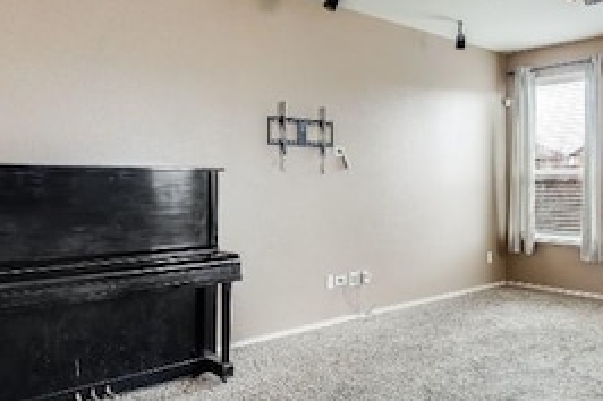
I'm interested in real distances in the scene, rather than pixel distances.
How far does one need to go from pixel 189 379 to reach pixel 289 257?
1.24 metres

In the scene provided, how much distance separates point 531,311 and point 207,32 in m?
3.54

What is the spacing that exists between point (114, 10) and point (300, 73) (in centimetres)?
144

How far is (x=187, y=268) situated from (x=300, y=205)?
55.8 inches

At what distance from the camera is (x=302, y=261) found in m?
4.64

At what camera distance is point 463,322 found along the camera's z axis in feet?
15.7

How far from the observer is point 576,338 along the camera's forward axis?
14.0 feet

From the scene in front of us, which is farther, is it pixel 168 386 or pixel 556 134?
pixel 556 134

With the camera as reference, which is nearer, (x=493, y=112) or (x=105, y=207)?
(x=105, y=207)

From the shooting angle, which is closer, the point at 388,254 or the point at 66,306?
the point at 66,306

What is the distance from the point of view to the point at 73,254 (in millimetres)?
3244

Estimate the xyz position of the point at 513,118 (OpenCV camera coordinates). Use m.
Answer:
(2.29, -0.88, 6.21)

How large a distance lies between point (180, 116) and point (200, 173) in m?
0.51

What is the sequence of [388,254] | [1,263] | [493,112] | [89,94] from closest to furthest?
1. [1,263]
2. [89,94]
3. [388,254]
4. [493,112]

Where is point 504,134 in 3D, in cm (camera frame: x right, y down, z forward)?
(222, -72, 629)

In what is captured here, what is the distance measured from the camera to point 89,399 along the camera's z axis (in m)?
3.30

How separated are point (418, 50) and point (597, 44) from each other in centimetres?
179

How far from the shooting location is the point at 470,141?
5.95 meters

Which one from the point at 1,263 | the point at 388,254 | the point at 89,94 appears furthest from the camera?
the point at 388,254

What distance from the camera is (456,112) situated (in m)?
5.82

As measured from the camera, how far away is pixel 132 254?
3.43 meters

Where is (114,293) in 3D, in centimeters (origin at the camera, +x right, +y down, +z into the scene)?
(-92, 46, 313)

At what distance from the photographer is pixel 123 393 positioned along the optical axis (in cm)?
342
